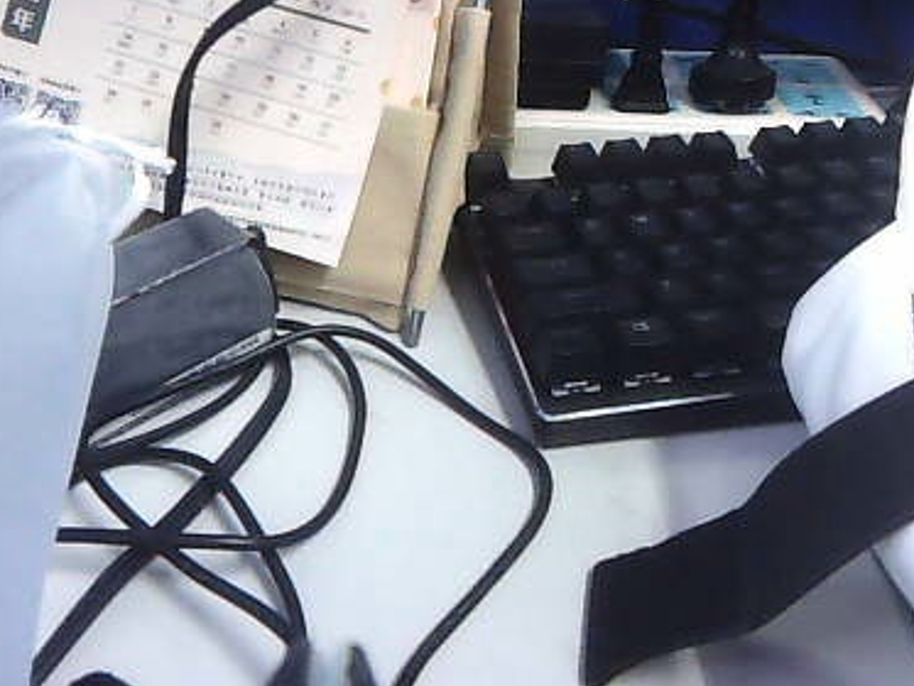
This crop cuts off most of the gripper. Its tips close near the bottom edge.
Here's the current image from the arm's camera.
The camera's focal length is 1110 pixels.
Query: Give the distance from the end effector fingertips to the keyboard at x=684, y=265.
[A] 30.3 centimeters [B] 17.3 centimeters
Result: [A] 30.3 centimeters
Query: If the hand keeps moving straight where it points, how far until the fingertips are level with the calendar at x=219, y=57?
[A] 31.5 centimeters [B] 19.7 centimeters [C] 12.4 centimeters
Result: [A] 31.5 centimeters
Query: What's the sideways correction so the jaws line up with the calendar at x=219, y=57?
[A] right 7.2 centimeters [B] left 7.2 centimeters
Result: [B] left 7.2 centimeters
